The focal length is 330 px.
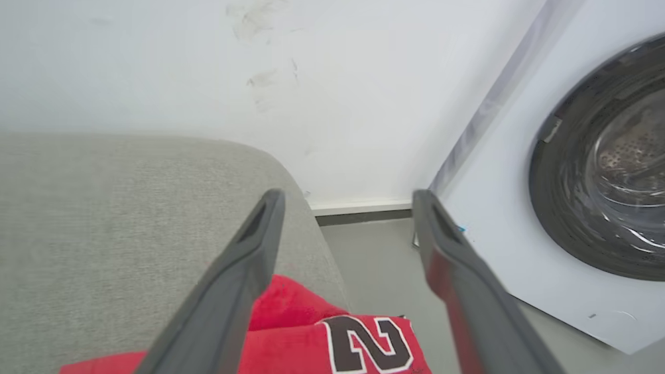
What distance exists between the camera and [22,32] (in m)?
0.361

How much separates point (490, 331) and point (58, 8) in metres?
0.508

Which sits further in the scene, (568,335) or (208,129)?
(568,335)

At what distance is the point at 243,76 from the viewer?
1.590 ft

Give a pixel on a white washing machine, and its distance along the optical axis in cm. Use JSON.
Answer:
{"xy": [644, 150], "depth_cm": 54.6}

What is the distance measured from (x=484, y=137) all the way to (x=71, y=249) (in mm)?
635

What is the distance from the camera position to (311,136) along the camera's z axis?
0.602m

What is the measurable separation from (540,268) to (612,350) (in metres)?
0.357

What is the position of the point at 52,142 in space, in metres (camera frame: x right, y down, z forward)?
(-0.257, -0.041, 0.296)

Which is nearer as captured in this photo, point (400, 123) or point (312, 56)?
point (312, 56)

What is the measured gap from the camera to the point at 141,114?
469 mm

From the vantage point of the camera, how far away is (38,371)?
16.7cm

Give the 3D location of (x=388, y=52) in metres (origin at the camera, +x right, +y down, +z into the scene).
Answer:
(0.095, -0.228, 0.540)

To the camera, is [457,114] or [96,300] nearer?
[96,300]

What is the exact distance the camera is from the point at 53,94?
414 millimetres

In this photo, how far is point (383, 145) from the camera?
0.686 m

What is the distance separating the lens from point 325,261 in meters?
0.316

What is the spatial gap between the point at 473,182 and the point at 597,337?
1.871 ft
